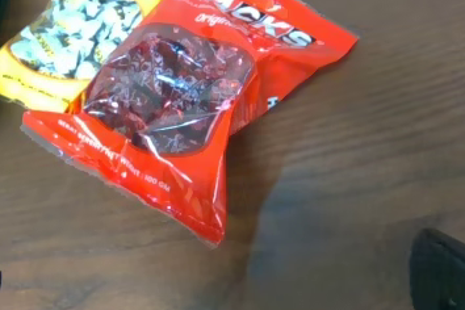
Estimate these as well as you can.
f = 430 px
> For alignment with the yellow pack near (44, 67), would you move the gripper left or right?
left
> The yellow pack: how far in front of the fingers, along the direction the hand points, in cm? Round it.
17
